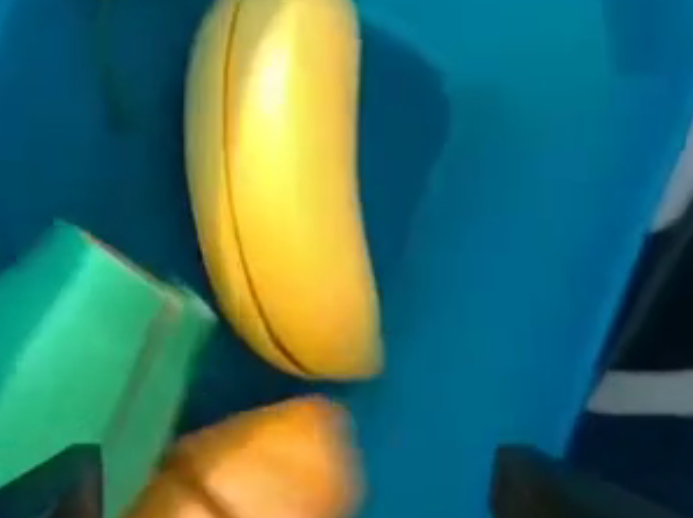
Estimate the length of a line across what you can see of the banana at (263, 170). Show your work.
Real span ~ 3.4 cm
Endpoints: (189, 176), (354, 164)
Span in the image = sqrt((354 - 189)**2 + (176 - 164)**2) = 165 px
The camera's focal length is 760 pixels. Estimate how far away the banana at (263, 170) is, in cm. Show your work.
Depth = focal length * real span / span in the image = 760 * 3.4 / 165 = 15.7 cm
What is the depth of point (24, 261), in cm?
13.6
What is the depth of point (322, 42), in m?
0.147
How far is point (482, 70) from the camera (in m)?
0.177
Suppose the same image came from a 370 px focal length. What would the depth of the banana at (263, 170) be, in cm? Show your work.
Depth = focal length * real span / span in the image = 370 * 3.4 / 165 = 7.6 cm
